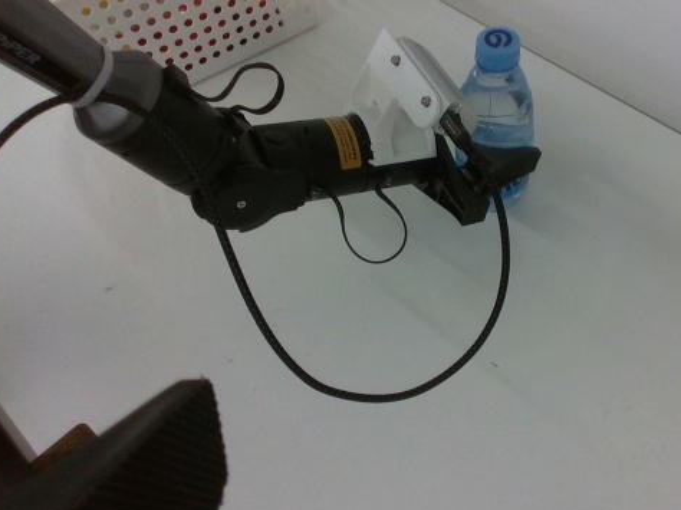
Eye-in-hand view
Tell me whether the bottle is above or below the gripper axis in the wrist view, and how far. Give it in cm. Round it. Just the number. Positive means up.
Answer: 3
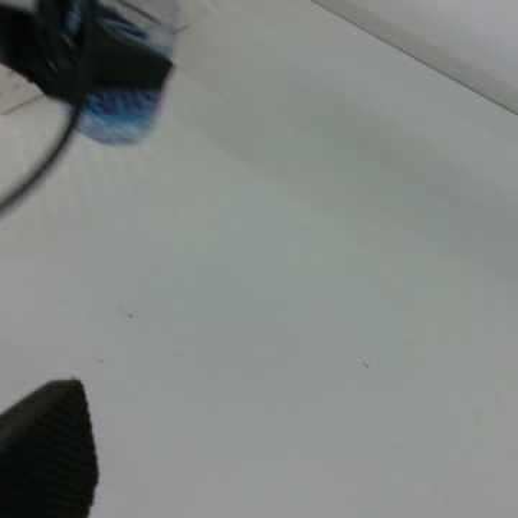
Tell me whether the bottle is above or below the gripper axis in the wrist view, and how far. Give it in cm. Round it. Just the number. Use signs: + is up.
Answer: 2
